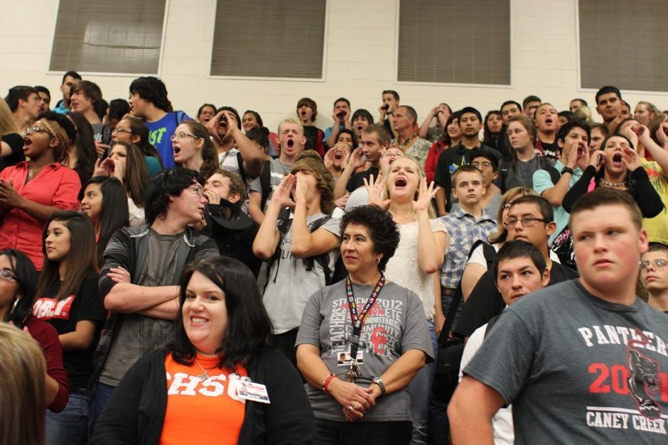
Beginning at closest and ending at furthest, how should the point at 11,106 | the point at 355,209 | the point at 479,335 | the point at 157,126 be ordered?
the point at 479,335 → the point at 355,209 → the point at 157,126 → the point at 11,106

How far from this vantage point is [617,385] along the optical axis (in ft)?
5.74

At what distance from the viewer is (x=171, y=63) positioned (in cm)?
1069

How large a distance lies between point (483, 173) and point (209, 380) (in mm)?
3836

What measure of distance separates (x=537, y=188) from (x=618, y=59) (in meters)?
5.81

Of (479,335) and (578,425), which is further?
(479,335)

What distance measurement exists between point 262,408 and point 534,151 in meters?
4.76

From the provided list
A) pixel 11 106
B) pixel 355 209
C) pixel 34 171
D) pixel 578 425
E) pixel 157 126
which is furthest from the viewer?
pixel 11 106

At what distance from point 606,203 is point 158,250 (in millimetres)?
2171

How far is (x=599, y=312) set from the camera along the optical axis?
6.17 ft

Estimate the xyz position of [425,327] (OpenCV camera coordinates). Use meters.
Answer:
(0.45, 0.52, 3.33)

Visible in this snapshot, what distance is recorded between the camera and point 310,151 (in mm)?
5348

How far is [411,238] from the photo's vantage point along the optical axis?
4.08 m

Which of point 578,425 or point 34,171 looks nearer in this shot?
point 578,425

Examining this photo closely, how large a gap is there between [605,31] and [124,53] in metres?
7.59

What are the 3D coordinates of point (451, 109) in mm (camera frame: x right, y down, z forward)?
(1755, -1697, 10109)

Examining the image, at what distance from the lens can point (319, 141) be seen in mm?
8805

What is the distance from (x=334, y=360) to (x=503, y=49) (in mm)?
8442

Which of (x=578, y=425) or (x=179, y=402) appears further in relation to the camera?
(x=179, y=402)

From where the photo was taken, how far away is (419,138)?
7.84m

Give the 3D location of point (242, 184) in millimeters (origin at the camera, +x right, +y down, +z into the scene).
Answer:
(-639, -266, 4703)

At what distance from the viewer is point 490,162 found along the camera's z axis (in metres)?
5.90

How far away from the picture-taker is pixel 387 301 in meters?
3.40
